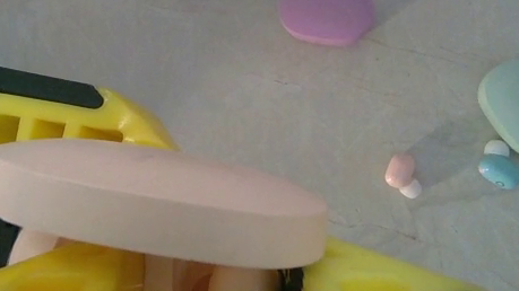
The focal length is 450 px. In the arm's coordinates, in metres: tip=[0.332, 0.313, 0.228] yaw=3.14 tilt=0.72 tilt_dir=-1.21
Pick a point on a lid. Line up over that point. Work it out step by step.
Lid: pixel (152, 200)
Where the gripper would land: (209, 249)
Error right in the picture: about 0.002 m
Error up in the picture: about 0.012 m
Picture right, in the arm's axes = (cos(yaw), sin(yaw)) = (cos(3.14), sin(3.14)) = (-1.000, 0.002)
Picture up, in the arm's axes = (-sin(yaw), cos(yaw)) = (-0.002, -1.000)
Move = error right * picture right + error up * picture up = 0.002 * (-1.000, 0.002) + 0.012 * (-0.002, -1.000) = (-0.002, -0.012) m
Target = tip + move = (0.332, 0.313) + (-0.002, -0.012) = (0.330, 0.301) m
Distance to move = sqrt((-0.002)^2 + (-0.012)^2) = 0.012 m
Lined up already (within 0.02 m)? 0.012 < 0.02, so yes
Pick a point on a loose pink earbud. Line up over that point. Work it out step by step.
Loose pink earbud: pixel (400, 172)
Where the gripper would land: (209, 249)
Error right in the picture: about 0.057 m
Error up in the picture: about 0.016 m
Picture right, in the arm's axes = (cos(yaw), sin(yaw)) = (cos(3.14), sin(3.14)) = (-1.000, 0.002)
Picture up, in the arm's axes = (-sin(yaw), cos(yaw)) = (-0.002, -1.000)
Move = error right * picture right + error up * picture up = 0.057 * (-1.000, 0.002) + 0.016 * (-0.002, -1.000) = (-0.057, -0.016) m
Target = tip + move = (0.332, 0.313) + (-0.057, -0.016) = (0.275, 0.297) m
Distance to move = sqrt((-0.057)^2 + (-0.016)^2) = 0.059 m
Lined up already (within 0.02 m)? 0.059 >= 0.02, so no
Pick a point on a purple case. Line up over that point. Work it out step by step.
Purple case: pixel (327, 10)
Where the gripper would land: (209, 249)
Error right in the picture: about 0.022 m
Error up in the picture: about 0.116 m
Picture right, in the arm's axes = (cos(yaw), sin(yaw)) = (cos(3.14), sin(3.14)) = (-1.000, 0.002)
Picture up, in the arm's axes = (-sin(yaw), cos(yaw)) = (-0.002, -1.000)
Move = error right * picture right + error up * picture up = 0.022 * (-1.000, 0.002) + 0.116 * (-0.002, -1.000) = (-0.022, -0.116) m
Target = tip + move = (0.332, 0.313) + (-0.022, -0.116) = (0.310, 0.197) m
Distance to move = sqrt((-0.022)^2 + (-0.116)^2) = 0.118 m
Lined up already (within 0.02 m)? 0.118 >= 0.02, so no
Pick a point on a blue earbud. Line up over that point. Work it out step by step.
Blue earbud: pixel (500, 172)
Where the gripper would land: (209, 249)
Error right in the picture: about 0.109 m
Error up in the picture: about 0.015 m
Picture right, in the arm's axes = (cos(yaw), sin(yaw)) = (cos(3.14), sin(3.14)) = (-1.000, 0.002)
Picture up, in the arm's axes = (-sin(yaw), cos(yaw)) = (-0.002, -1.000)
Move = error right * picture right + error up * picture up = 0.109 * (-1.000, 0.002) + 0.015 * (-0.002, -1.000) = (-0.109, -0.015) m
Target = tip + move = (0.332, 0.313) + (-0.109, -0.015) = (0.223, 0.298) m
Distance to move = sqrt((-0.109)^2 + (-0.015)^2) = 0.110 m
Lined up already (within 0.02 m)? 0.110 >= 0.02, so no
